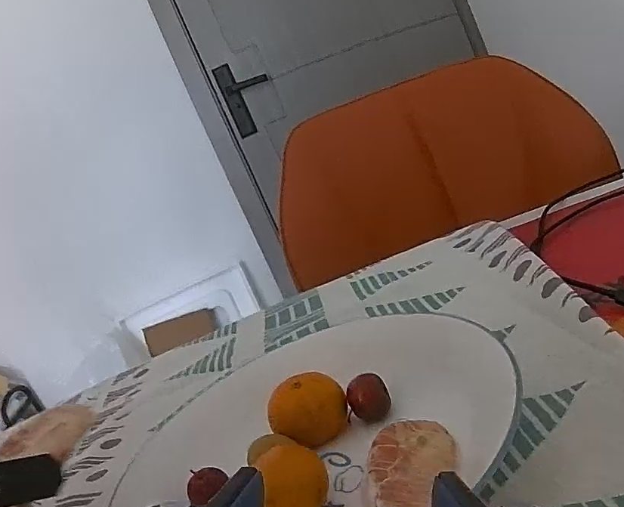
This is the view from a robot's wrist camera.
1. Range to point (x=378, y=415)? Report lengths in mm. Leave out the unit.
279
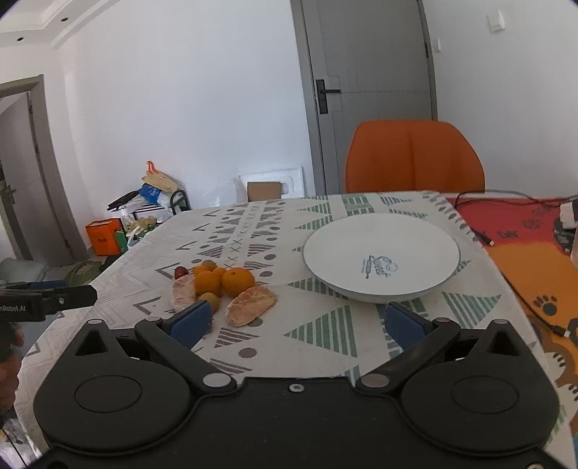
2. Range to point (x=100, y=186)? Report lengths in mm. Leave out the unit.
2032
